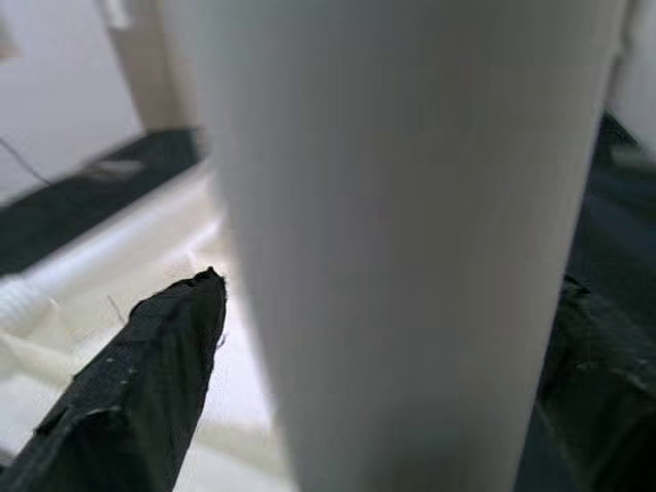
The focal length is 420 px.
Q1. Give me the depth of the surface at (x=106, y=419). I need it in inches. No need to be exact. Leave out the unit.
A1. 2

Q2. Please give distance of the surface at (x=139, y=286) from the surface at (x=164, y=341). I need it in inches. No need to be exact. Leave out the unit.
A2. 12

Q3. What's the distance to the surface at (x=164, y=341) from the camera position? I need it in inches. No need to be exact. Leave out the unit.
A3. 3

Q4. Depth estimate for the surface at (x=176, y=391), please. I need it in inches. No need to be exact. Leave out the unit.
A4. 3

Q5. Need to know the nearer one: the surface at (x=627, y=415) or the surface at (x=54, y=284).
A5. surface at (x=627, y=415)

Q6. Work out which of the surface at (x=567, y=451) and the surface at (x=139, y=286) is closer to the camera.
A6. surface at (x=567, y=451)

